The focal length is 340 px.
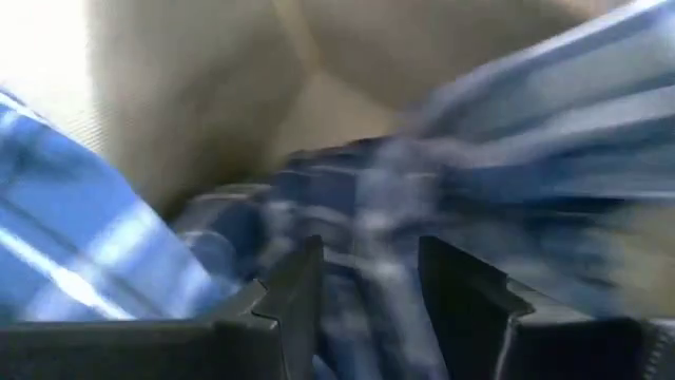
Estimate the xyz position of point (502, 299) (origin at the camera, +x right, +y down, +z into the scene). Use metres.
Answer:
(0.031, 0.021, 0.065)

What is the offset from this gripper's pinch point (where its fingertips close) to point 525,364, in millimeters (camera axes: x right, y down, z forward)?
(20, 10, -54)

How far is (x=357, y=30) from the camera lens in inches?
10.32

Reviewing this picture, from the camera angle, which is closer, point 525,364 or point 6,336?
point 6,336

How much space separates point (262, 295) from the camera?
0.065m

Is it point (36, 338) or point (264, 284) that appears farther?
point (264, 284)

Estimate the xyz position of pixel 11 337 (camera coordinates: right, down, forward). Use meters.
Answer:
(-0.032, 0.014, 0.034)

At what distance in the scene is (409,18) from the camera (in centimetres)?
25.3

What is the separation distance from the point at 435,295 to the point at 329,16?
0.785 feet

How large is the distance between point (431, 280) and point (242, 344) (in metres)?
0.065

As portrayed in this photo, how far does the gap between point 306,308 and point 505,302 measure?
0.040 m

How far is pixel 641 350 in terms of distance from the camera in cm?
3.6

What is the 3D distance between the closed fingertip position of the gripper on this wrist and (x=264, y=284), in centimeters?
4.7

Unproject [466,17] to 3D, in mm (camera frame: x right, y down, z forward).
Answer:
(92, -126, 245)

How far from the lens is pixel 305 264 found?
8.0 cm

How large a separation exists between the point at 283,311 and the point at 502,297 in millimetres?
42

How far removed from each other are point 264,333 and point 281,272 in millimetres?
28

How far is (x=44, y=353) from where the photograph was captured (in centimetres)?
3.4

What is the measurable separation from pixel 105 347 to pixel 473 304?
64 mm

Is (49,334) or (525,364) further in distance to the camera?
(525,364)

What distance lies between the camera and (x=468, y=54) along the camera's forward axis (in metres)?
0.248

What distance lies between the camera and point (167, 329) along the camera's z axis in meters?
0.034

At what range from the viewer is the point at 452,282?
80mm

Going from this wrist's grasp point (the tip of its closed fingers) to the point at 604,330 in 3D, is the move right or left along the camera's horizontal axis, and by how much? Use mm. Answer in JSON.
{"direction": "right", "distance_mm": 22}
